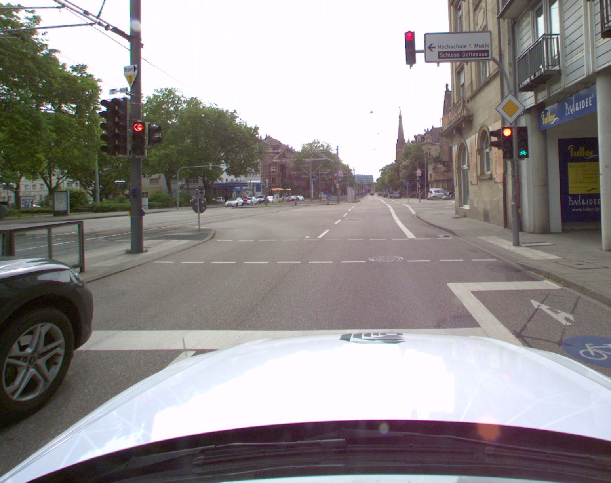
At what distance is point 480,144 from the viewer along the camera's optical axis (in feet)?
50.2

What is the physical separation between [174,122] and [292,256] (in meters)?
69.3

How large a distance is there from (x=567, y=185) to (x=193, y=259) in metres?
11.0

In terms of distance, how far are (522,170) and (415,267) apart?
6.96m

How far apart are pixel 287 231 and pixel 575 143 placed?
10.7m

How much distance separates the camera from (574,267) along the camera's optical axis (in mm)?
6266

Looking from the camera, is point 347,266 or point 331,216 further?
point 331,216

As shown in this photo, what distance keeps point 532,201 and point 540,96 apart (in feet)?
10.7

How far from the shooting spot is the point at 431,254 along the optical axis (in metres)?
8.67

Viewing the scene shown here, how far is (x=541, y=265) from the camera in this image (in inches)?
260

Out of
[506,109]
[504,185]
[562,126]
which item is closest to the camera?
[506,109]

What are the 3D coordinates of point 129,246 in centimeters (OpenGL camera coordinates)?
(-490, -5, -1200)

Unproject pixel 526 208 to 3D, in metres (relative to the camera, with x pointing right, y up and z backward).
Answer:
(7.06, 1.00, -11.34)

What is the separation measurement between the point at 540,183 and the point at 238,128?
6713 cm

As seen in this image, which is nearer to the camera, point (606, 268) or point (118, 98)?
point (606, 268)

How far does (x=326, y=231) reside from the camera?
585 inches

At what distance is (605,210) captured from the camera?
7513 mm

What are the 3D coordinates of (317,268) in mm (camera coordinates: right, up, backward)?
(276, -501, -7793)

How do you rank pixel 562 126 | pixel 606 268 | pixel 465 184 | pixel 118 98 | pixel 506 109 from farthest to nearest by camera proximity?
1. pixel 465 184
2. pixel 562 126
3. pixel 118 98
4. pixel 506 109
5. pixel 606 268

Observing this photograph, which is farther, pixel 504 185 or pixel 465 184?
pixel 465 184

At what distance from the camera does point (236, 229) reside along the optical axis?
16.7 metres

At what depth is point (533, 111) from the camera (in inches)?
422

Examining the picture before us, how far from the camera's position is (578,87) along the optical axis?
29.3ft
